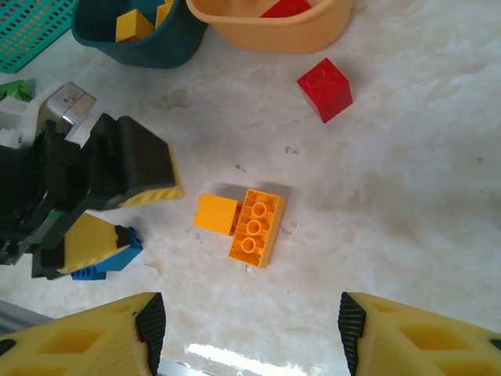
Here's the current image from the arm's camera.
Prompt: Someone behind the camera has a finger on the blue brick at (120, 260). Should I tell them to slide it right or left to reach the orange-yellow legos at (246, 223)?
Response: right

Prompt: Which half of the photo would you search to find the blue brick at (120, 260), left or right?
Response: left

